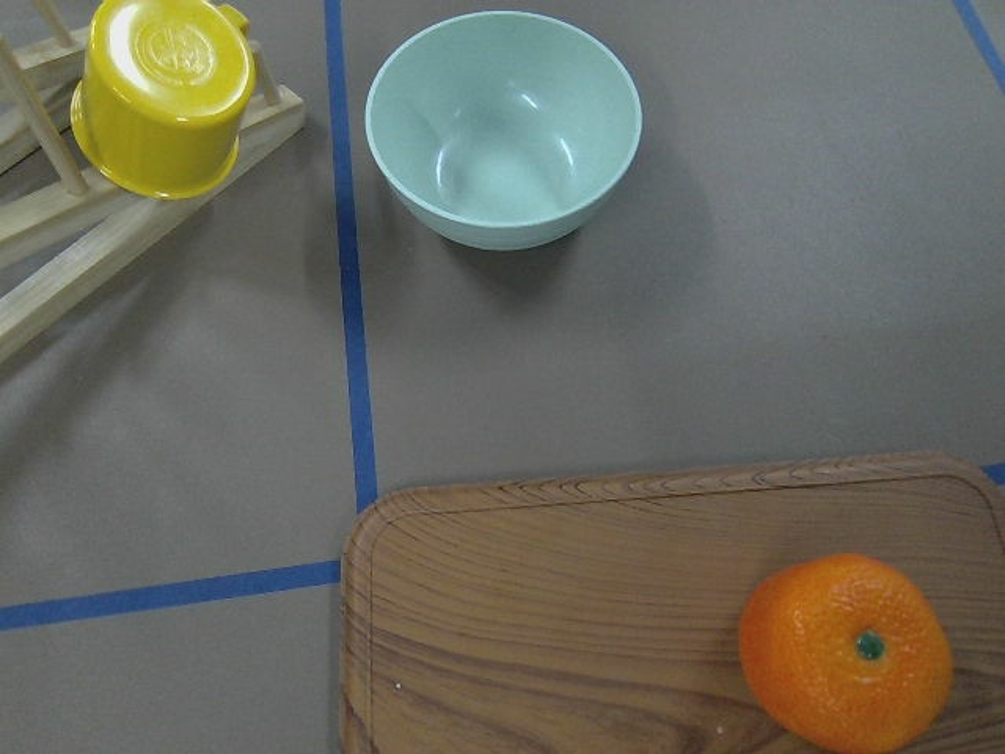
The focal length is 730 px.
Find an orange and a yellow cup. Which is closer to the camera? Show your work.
Orange: at (844, 651), depth ≈ 25.4 cm
Yellow cup: at (157, 96), depth ≈ 29.9 cm
Comparison: 25.4 < 29.9
Closer to the camera: orange
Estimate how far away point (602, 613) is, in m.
0.301
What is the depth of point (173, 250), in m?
0.386
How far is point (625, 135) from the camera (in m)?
0.356
